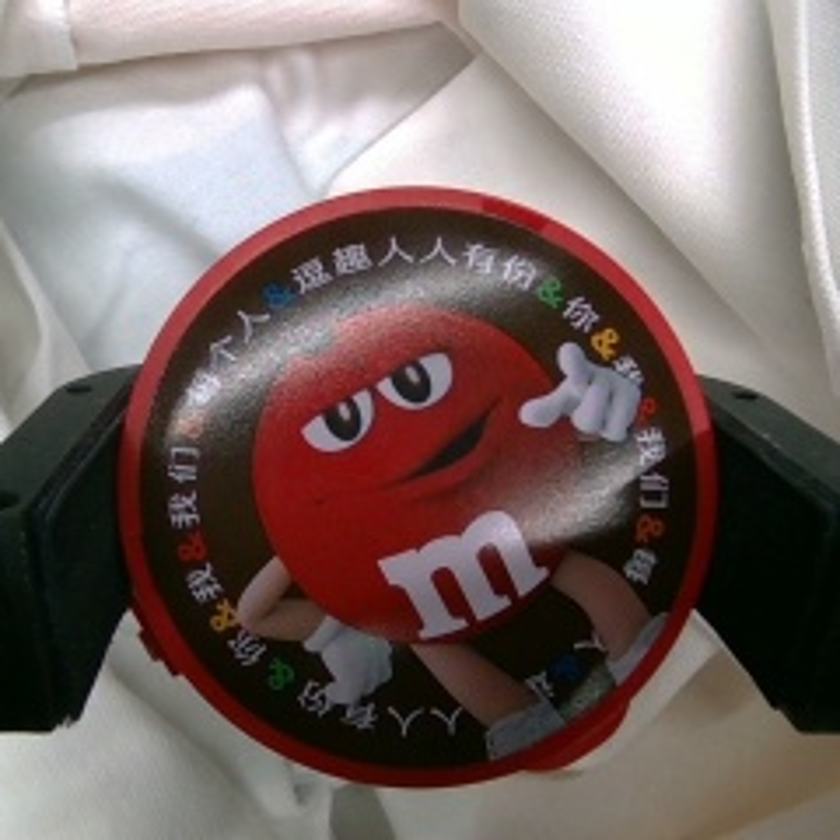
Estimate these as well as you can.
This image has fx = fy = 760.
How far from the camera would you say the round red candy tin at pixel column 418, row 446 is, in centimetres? The range from the camera to the round red candy tin at pixel column 418, row 446 is 7.4 cm.
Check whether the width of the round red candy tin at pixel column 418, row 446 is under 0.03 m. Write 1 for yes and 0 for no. 0
